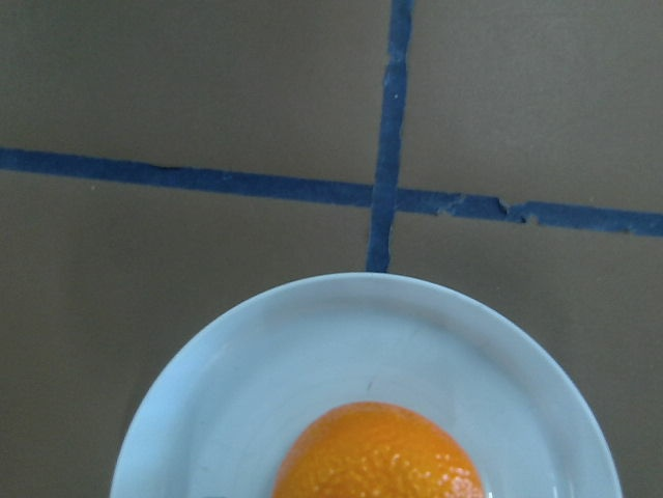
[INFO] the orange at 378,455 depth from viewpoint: 0.142 metres
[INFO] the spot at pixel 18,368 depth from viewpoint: 0.199 metres
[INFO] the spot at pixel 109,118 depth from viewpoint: 0.207 metres
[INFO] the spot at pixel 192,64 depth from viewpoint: 0.208 metres
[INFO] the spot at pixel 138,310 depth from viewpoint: 0.200 metres
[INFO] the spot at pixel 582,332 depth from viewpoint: 0.193 metres
